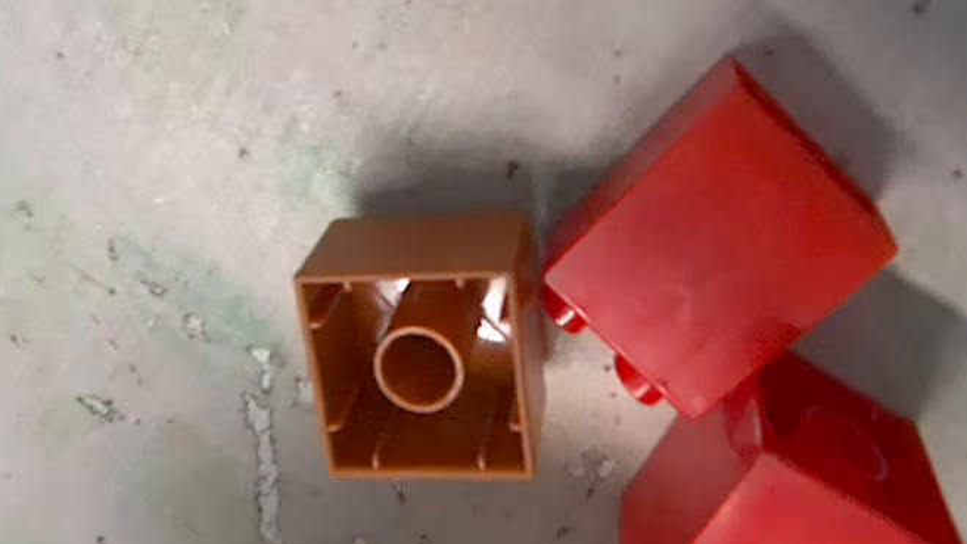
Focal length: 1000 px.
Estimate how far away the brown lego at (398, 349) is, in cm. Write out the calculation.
Actual span ≈ 3.4 cm
Edge pixels: (309, 353), (543, 343)
Span in the image = sqrt((543 - 309)^2 + (353 - 343)^2) = 234 px
Depth = focal length * actual span / span in the image = 1000 * 3.4 / 234 = 14.5 cm
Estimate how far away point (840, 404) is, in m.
0.150
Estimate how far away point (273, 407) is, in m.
0.178
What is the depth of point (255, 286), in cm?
17.0
